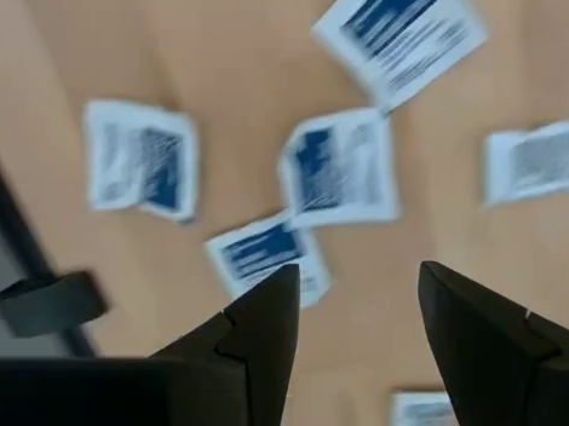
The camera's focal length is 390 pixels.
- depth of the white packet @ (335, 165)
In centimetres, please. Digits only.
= 17
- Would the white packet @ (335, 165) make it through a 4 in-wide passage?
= yes
